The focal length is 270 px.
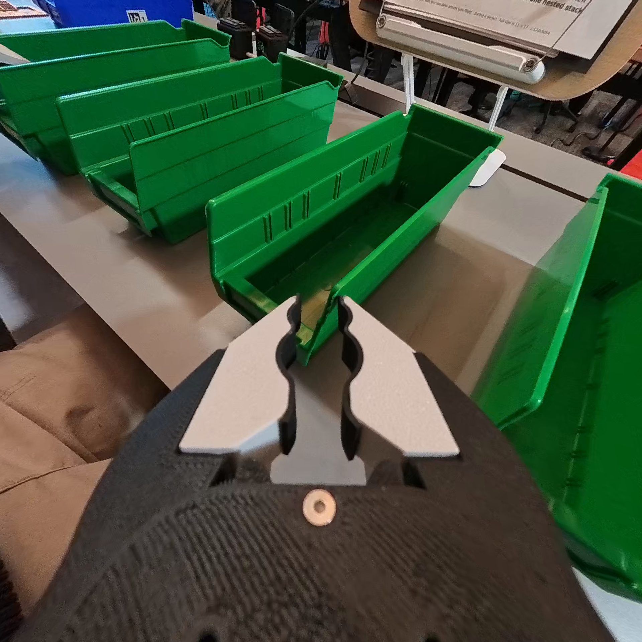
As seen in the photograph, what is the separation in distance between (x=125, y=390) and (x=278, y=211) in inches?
10.70

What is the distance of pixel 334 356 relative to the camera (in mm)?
231

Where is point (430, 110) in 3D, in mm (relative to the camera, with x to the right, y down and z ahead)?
(118, -228, 292)

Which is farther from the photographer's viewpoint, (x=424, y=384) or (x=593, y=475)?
(x=593, y=475)

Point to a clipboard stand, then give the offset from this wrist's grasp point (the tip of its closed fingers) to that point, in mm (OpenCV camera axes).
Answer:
[486,34], offset (186, -307, 150)

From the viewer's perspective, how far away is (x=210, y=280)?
26.4 cm

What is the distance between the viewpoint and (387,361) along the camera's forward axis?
0.089 meters

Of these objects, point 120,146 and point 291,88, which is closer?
point 120,146

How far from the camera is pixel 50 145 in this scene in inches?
11.91

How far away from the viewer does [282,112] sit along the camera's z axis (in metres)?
0.289

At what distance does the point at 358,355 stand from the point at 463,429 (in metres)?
0.039

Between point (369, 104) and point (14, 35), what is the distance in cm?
53.0

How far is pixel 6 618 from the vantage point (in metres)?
0.146

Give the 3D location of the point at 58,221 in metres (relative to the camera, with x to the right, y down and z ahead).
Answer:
(-0.281, -0.107, 0.288)

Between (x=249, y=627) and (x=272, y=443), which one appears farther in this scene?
(x=272, y=443)

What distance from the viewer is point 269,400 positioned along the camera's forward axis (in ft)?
0.247

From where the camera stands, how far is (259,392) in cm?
7.8

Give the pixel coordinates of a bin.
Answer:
(312, 208)

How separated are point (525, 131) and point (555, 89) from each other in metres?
3.090
